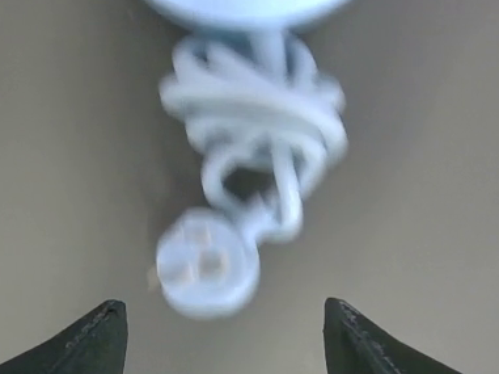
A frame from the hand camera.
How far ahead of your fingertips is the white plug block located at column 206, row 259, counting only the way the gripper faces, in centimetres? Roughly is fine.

3 cm

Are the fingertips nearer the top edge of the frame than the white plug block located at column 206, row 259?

no

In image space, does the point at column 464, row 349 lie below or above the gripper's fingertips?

below

